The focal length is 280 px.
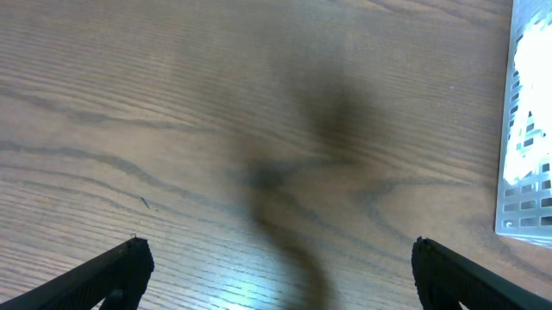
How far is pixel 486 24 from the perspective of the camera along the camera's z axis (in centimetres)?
30.4

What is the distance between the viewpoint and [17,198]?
0.887 ft

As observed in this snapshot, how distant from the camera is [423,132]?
27.4 cm

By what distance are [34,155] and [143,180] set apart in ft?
0.394

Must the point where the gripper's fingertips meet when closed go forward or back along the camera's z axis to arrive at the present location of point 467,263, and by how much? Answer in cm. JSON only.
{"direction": "back", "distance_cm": 2.1}

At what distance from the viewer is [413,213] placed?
10.02 inches

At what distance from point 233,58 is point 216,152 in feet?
0.352

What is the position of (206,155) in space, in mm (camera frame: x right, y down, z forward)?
(-70, 0, 276)

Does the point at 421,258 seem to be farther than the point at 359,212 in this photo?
No

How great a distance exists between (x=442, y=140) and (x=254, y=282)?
22.3cm

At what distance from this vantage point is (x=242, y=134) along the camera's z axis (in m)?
0.280

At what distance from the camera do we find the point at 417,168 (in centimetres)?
26.5

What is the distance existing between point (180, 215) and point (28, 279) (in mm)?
147

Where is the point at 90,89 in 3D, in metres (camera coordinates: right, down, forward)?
(-0.202, -0.071, 0.299)

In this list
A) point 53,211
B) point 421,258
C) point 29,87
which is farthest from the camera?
point 29,87

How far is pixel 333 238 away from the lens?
252 mm

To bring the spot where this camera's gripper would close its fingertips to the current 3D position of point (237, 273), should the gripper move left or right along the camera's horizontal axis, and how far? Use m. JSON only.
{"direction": "left", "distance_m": 0.035}

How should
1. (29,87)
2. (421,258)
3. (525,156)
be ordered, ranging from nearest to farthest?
1. (421,258)
2. (525,156)
3. (29,87)

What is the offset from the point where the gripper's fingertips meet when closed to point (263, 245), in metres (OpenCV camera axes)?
(-0.012, 0.047, 0.157)

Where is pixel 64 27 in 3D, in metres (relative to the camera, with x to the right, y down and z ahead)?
(-0.248, -0.150, 0.321)

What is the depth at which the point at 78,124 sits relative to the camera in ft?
0.947

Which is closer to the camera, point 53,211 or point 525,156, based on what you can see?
point 525,156

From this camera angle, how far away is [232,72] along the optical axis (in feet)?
0.980

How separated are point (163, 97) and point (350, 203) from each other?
218mm

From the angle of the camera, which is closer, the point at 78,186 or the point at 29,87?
the point at 78,186

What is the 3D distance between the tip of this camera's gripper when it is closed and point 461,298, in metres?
0.053

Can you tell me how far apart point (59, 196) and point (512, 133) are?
1.420 ft
